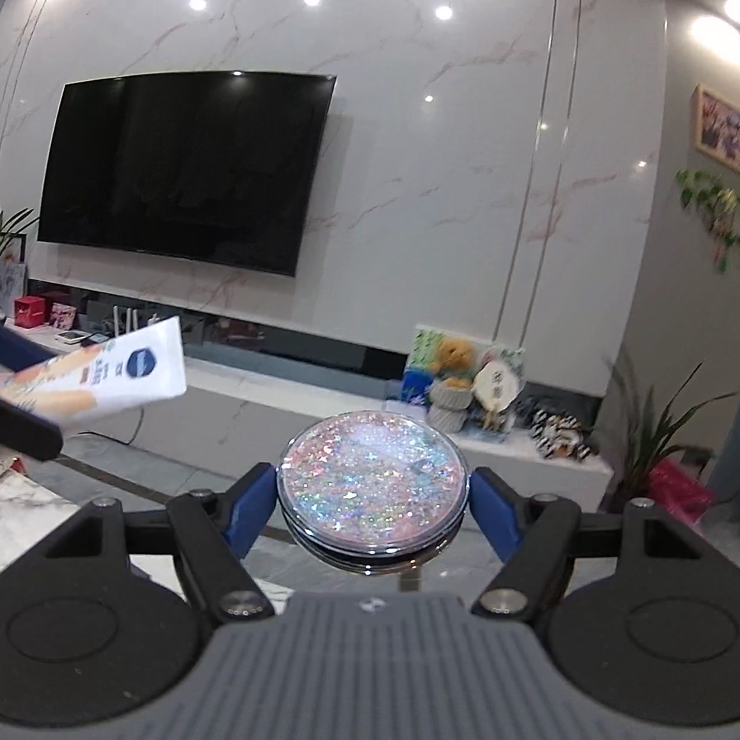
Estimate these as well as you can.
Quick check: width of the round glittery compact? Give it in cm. 6.3
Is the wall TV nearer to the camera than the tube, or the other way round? tube
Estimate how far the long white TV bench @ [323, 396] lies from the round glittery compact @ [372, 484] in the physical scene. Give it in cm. 140.3
